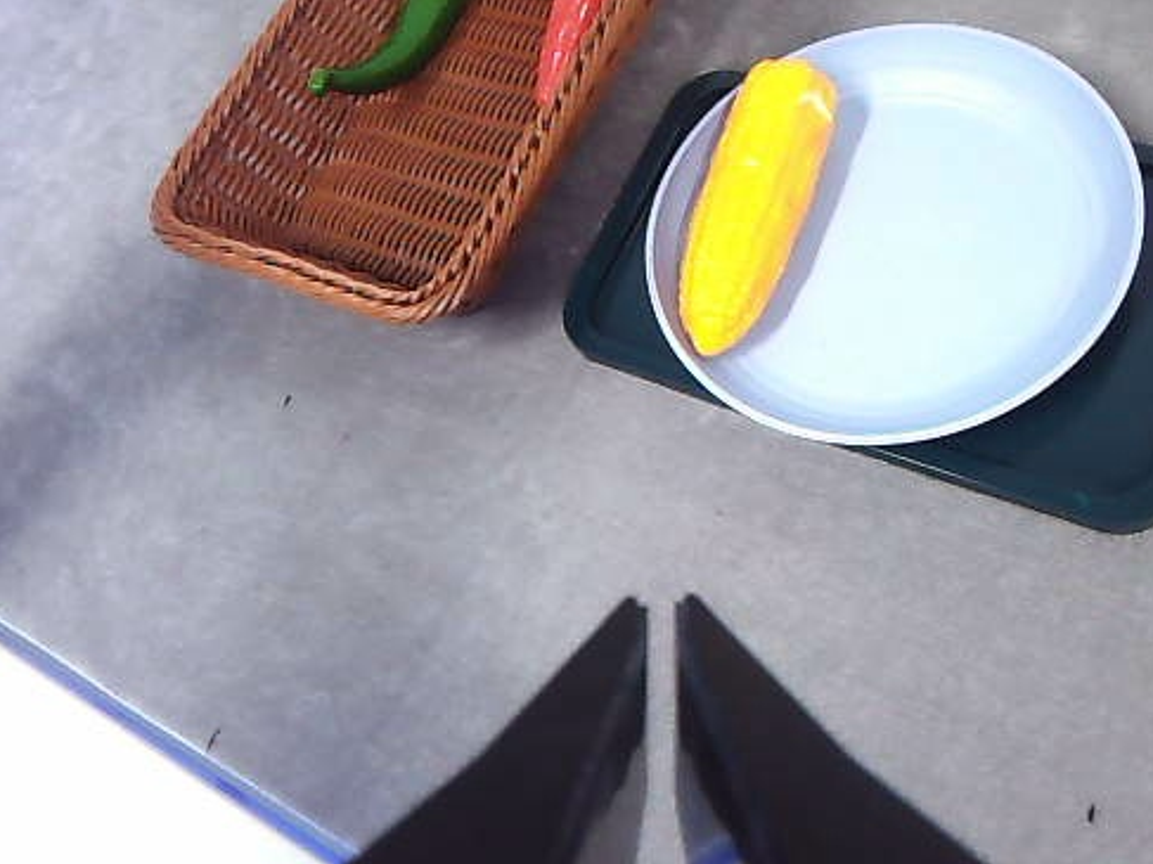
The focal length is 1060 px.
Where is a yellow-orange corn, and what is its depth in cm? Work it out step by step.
Pixel: (756, 200)
Edges: (699, 354), (806, 60)
Size in the image = √((806 - 699)² + (354 - 60)²) = 313 px
True size ≈ 13.4 cm
Distance = focal length · true size / size in the image = 1060 · 13.4 / 313 = 45.4 cm
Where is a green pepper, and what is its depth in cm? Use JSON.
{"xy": [420, 1], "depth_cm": 56.1}
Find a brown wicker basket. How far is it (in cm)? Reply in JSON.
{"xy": [389, 138], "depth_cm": 56.3}
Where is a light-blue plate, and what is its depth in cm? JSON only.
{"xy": [969, 259], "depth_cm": 44.1}
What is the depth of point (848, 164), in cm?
47.8
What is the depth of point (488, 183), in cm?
52.7
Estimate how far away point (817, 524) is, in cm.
42.0
